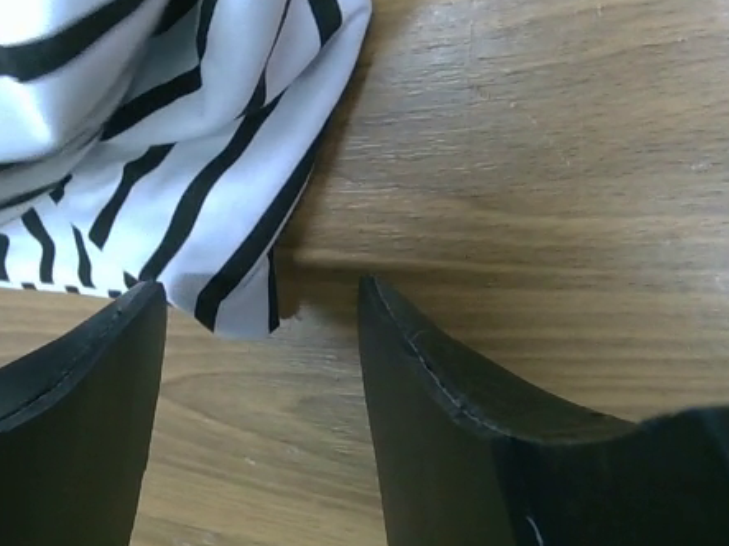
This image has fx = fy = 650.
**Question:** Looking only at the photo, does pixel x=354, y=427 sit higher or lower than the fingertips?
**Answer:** lower

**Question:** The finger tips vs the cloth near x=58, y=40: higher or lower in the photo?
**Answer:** lower

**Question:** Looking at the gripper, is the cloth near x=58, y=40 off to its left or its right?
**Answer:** left

